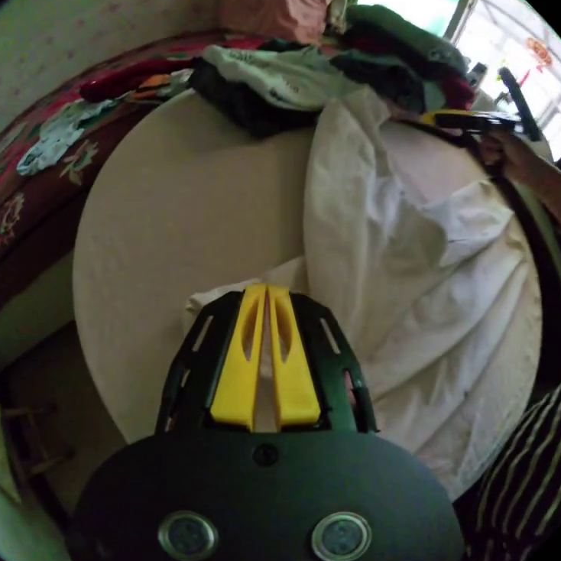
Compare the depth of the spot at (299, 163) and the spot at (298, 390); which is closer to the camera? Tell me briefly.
Looks like the spot at (298, 390).
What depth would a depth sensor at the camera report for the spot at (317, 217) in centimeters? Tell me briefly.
The spot at (317, 217) sits about 22.7 cm away.
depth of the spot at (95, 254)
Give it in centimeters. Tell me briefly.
Roughly 18.1 cm.
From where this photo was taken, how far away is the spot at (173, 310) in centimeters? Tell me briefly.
17.4 cm from the camera.
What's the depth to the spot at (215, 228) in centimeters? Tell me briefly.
The spot at (215, 228) sits about 20.8 cm away.
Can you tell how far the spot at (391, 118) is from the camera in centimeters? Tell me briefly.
Close to 35.2 cm.
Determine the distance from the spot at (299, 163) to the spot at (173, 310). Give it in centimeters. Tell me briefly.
Around 23.0 cm.
